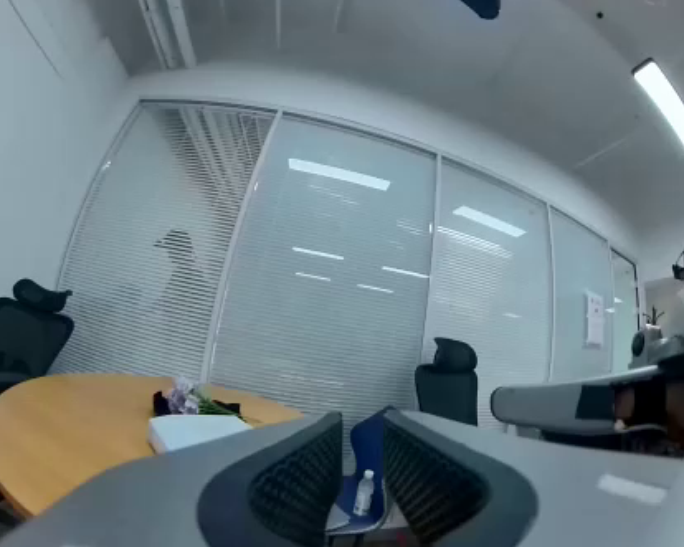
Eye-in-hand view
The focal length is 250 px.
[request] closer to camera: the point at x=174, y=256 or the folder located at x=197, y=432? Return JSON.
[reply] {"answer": "folder located at x=197, y=432"}
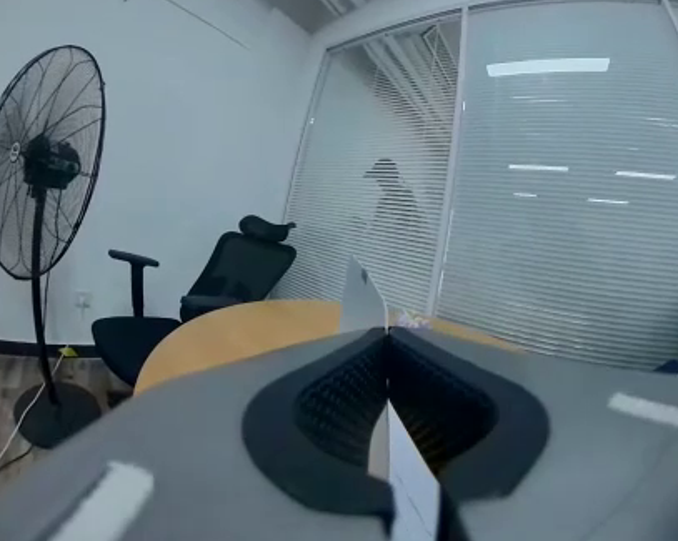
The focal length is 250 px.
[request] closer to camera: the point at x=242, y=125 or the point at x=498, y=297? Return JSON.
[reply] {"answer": "point at x=498, y=297"}
